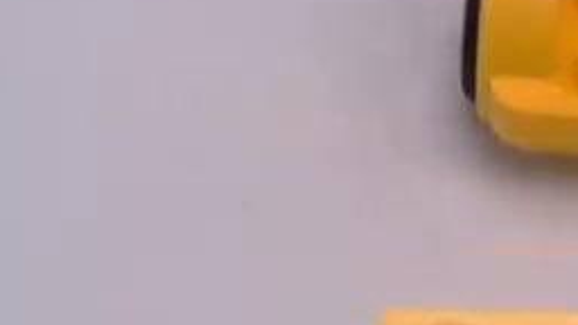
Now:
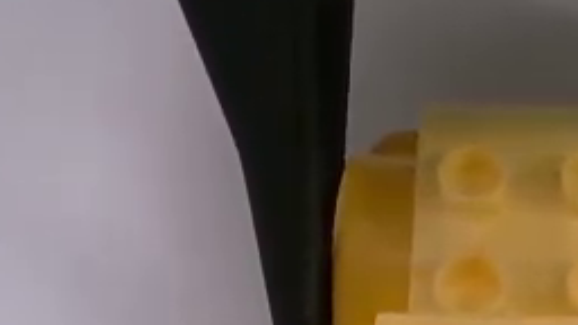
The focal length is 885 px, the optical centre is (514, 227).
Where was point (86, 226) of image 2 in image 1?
out of view
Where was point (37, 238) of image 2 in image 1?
out of view
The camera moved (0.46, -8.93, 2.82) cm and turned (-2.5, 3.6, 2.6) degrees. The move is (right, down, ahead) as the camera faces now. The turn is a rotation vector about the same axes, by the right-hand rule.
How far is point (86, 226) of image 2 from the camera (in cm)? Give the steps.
Match in image 1: out of view, so can't triangulate
Estimated depth ≈ 15.6 cm
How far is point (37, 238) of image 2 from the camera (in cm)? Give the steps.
Match in image 1: out of view, so can't triangulate
Estimated depth ≈ 15.4 cm
